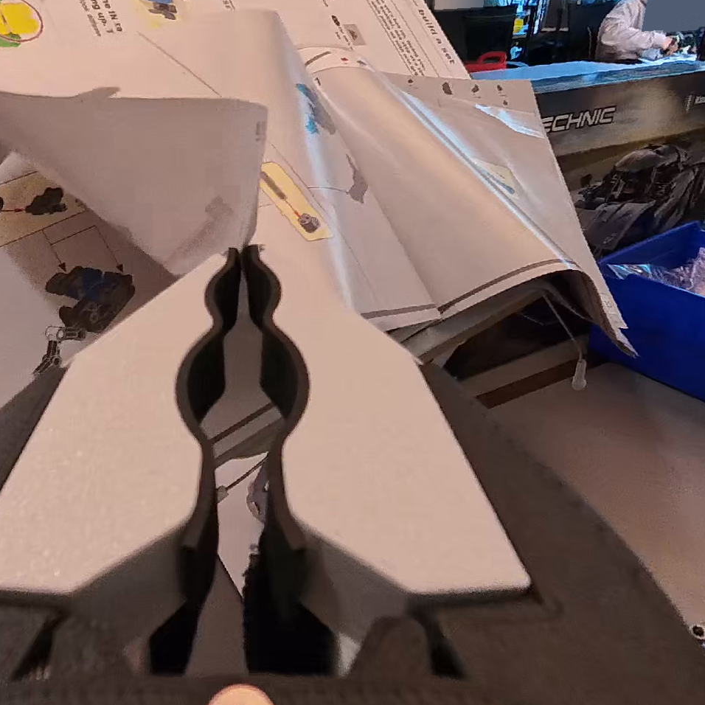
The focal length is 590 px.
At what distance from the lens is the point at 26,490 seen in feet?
0.23

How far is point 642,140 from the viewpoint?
0.64 meters

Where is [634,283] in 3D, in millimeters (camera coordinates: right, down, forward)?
(258, -70, 618)

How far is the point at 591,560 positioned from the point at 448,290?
0.26 metres

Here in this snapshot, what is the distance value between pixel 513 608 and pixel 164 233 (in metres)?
0.12

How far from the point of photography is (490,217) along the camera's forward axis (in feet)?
1.05

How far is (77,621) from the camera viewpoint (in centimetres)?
5.8

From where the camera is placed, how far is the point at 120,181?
0.14 metres

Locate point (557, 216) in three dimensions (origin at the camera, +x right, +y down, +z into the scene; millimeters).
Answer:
(149, -106, 478)

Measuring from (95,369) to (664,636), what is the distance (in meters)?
0.08

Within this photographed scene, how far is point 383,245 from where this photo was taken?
30.4 cm

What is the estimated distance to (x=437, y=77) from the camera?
0.46 m

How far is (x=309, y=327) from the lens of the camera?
104 millimetres

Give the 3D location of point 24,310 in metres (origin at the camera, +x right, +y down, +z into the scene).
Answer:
(-0.129, -0.017, 0.213)

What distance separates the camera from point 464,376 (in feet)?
2.05
